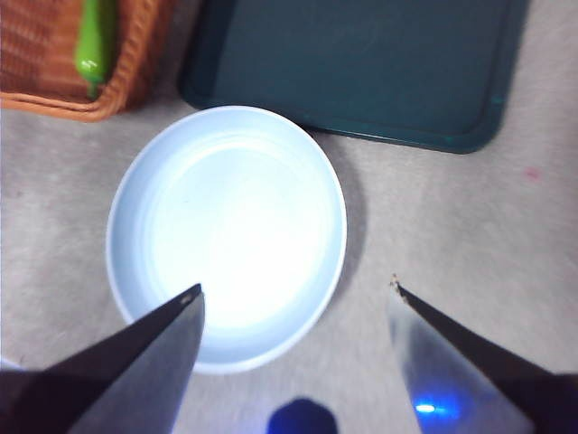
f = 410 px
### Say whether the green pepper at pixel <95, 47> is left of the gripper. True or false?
True

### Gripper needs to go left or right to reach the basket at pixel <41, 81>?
Left, no doubt.

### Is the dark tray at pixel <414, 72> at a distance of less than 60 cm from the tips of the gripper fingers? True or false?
True

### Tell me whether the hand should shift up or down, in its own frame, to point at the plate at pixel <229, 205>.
The gripper should go down.

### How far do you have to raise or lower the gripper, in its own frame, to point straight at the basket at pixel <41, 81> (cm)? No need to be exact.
It's 5 cm up.

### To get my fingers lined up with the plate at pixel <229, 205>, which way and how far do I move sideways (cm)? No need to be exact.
That's 5 cm left.

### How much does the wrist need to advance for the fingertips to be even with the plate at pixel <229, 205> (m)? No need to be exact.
Something like 0.20 m.

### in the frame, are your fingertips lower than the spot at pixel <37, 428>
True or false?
False.

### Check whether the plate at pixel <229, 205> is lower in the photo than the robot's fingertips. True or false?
False.

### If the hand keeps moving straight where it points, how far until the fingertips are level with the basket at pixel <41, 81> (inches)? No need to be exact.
Around 12 in forward.

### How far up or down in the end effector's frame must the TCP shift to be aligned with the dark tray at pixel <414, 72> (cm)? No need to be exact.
Go 6 cm up.

